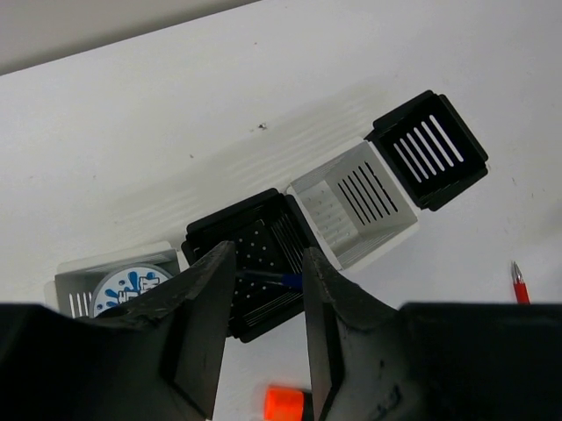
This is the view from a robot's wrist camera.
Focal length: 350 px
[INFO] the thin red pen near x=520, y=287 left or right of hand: Right
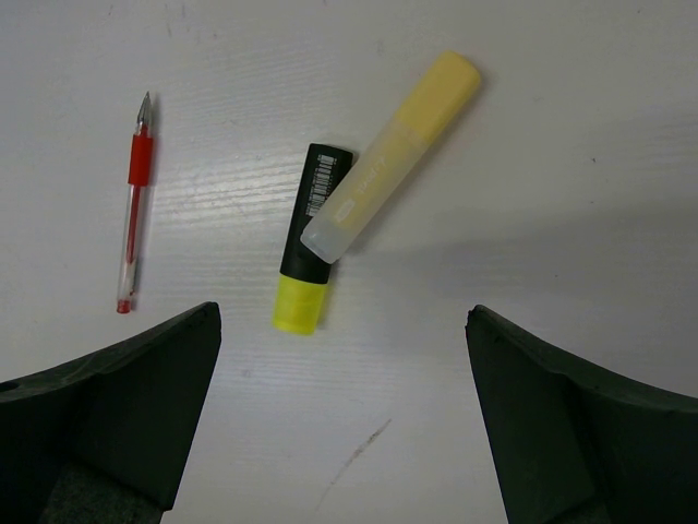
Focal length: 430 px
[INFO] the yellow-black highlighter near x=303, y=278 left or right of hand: Left
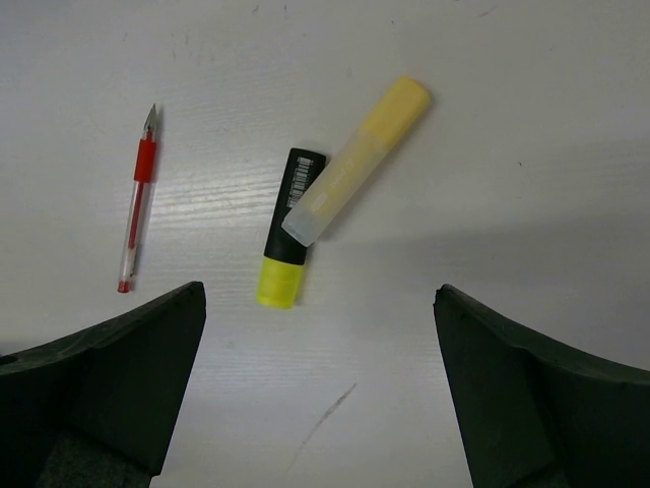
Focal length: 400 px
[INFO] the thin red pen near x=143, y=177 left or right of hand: Left
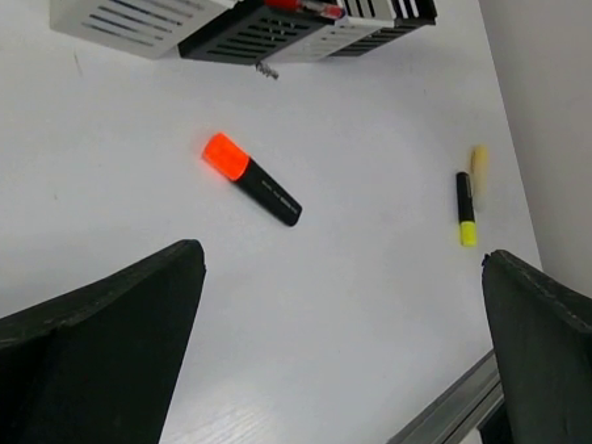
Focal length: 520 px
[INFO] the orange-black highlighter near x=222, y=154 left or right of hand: Left
